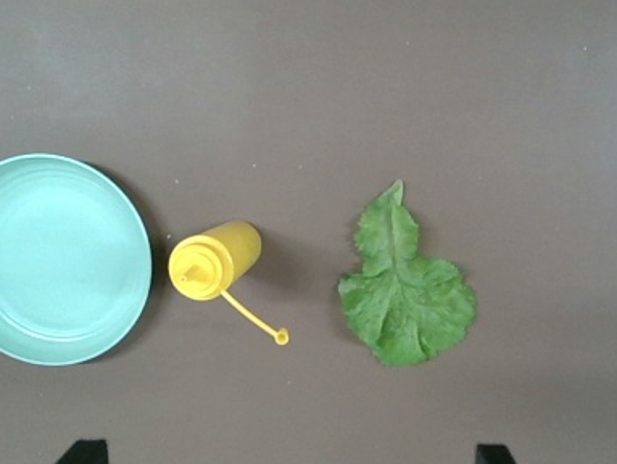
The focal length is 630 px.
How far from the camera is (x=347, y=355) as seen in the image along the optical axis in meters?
0.60

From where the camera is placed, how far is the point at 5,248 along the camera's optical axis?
60.6 cm

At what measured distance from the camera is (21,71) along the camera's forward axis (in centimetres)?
59.2

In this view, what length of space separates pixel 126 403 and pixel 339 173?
30.9 centimetres

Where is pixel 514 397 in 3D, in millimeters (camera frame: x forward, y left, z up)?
(588, -198, -159)

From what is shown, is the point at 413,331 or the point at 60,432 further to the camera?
the point at 60,432

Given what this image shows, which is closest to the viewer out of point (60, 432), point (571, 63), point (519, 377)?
point (571, 63)

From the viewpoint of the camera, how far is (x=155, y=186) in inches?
23.38

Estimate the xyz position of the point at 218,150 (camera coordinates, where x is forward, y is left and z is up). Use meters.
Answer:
(0.585, 0.083, 0.076)

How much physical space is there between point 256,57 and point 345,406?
341mm

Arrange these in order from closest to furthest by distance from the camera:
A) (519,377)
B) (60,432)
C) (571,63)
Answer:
(571,63)
(519,377)
(60,432)

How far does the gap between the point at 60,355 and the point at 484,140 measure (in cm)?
44.4

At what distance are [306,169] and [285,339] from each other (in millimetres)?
177

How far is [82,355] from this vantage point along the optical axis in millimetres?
595

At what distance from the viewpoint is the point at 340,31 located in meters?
0.56

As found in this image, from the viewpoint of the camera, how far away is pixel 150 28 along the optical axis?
57.7 centimetres

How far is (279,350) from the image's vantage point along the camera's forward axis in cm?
60.3

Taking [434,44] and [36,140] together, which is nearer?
[434,44]

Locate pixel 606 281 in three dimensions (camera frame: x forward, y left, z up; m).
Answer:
(0.568, -0.279, -0.046)

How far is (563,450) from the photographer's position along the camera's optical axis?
0.59 m

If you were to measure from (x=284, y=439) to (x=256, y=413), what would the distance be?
37mm

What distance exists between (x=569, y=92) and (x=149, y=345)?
461 millimetres

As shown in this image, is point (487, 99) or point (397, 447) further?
point (397, 447)
